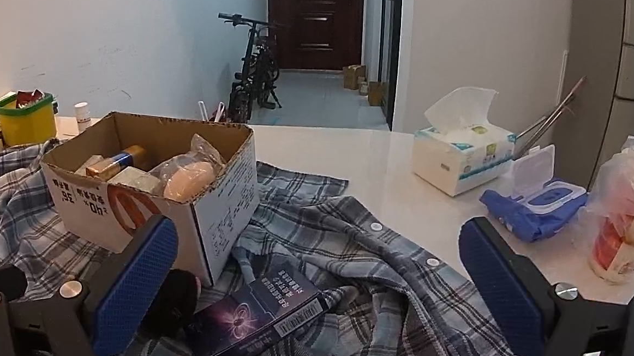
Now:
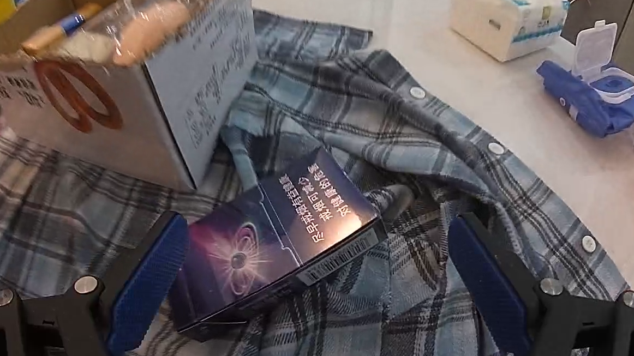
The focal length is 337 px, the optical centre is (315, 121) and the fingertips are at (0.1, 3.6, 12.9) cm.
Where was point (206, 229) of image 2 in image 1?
[217, 308]
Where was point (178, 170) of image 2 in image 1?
[203, 271]
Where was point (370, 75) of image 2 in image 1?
[340, 215]
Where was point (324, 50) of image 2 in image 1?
[309, 196]
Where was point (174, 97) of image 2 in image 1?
[205, 225]
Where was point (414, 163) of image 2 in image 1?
[358, 271]
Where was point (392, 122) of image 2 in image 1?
[351, 248]
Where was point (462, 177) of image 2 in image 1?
[387, 277]
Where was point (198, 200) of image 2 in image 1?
[214, 293]
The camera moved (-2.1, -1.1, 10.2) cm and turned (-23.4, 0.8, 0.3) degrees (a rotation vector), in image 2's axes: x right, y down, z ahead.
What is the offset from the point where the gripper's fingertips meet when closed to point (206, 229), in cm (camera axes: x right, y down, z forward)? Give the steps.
Match in image 1: (217, 308)
Lens distortion: too large to triangulate
Depth ≈ 13.7 cm
Right of the camera ≈ -4.8 cm
Down from the camera ≈ 4.8 cm
From the fingertips = (right, down, depth) - fingertips = (-4.8, 4.8, 13.7) - (0.1, 3.6, 12.9) = (-4.9, 1.2, 0.8) cm
Would closing now pinch that exact spot? maybe
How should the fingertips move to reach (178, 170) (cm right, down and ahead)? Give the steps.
Match in image 1: (203, 271)
Lens distortion: too large to triangulate
Depth ≈ 16.5 cm
Right of the camera ≈ -7.2 cm
Down from the camera ≈ 2.6 cm
From the fingertips = (right, down, depth) - fingertips = (-7.2, 2.6, 16.5) - (0.1, 3.6, 12.9) = (-7.3, -1.0, 3.6) cm
Would closing now pinch that exact spot? no
